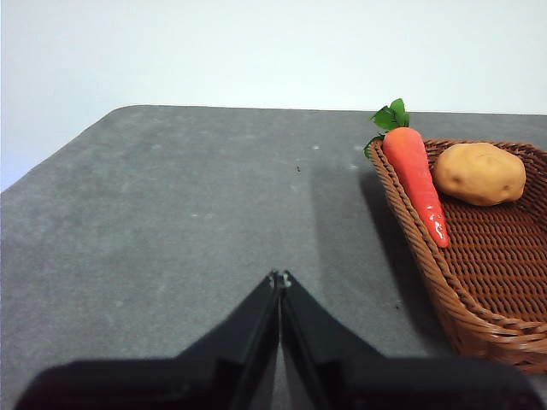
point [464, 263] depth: 0.329 m.
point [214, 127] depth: 0.645 m.
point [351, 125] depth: 0.668 m.
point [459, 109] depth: 0.741 m.
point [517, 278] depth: 0.315 m.
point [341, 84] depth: 0.717 m.
